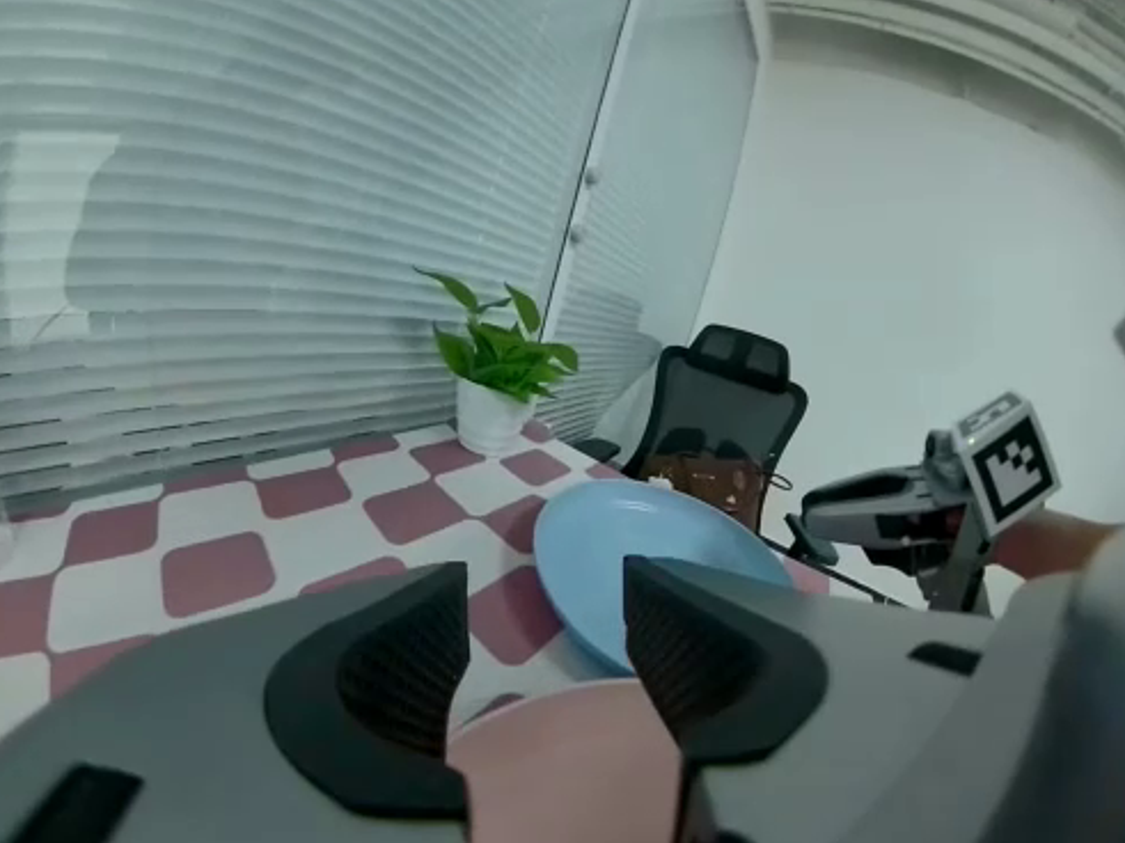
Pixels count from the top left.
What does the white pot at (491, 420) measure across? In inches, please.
Around 3.3 inches.

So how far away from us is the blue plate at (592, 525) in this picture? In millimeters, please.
Around 336 millimeters.

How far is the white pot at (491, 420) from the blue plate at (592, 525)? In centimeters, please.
Around 17.4 centimeters.

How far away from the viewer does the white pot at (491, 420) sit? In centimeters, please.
Around 41.7 centimeters.

